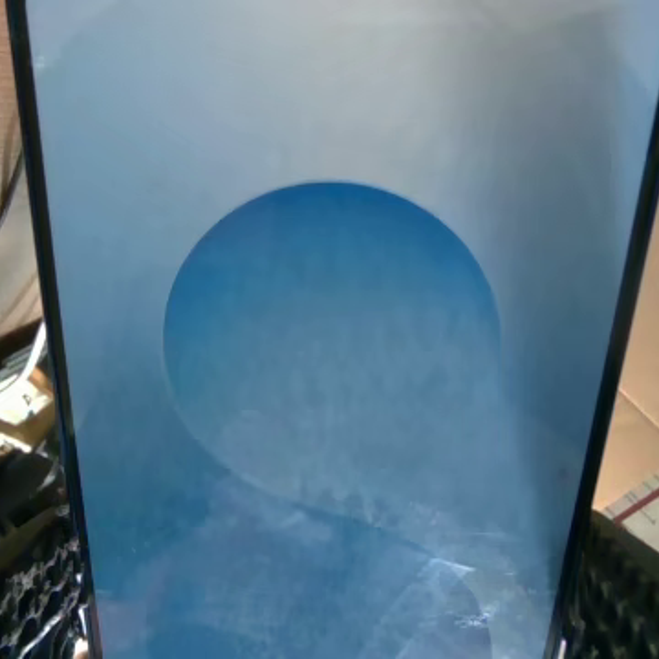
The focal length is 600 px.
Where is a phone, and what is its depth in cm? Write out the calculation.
Pixel: (345, 176)
Opposite edges: (50, 329), (628, 329)
Size in the image = 628 - 50 = 578 px
True size ≈ 7.1 cm
Depth = focal length × true size / size in the image = 600 × 7.1 / 578 = 7.4 cm
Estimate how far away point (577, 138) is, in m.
0.065
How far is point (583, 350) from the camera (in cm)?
7.3
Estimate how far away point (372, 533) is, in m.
0.082
